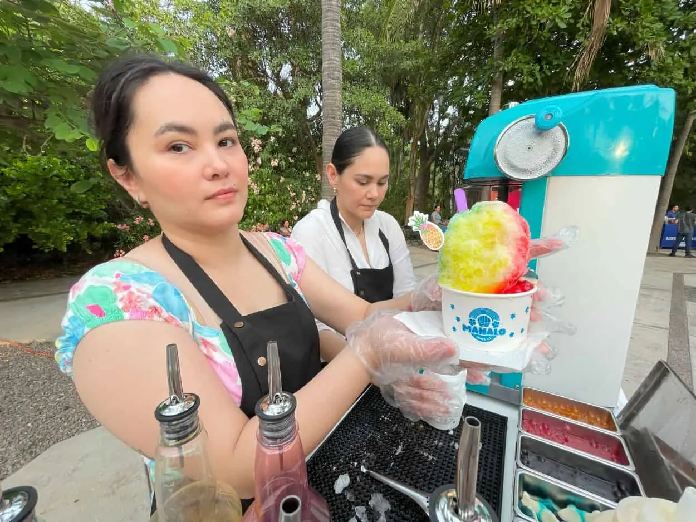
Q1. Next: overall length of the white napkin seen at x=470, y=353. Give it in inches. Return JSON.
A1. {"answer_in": 7.0}

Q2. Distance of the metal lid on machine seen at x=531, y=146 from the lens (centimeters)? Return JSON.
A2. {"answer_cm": 75.3}

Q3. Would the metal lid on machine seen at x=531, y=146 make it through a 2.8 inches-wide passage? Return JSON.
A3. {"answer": false}

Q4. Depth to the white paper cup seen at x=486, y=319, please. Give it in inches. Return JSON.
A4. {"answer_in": 18.7}

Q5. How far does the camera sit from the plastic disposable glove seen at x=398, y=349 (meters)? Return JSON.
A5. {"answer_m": 0.489}

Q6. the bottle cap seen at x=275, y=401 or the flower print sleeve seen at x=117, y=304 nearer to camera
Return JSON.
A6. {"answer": "bottle cap"}

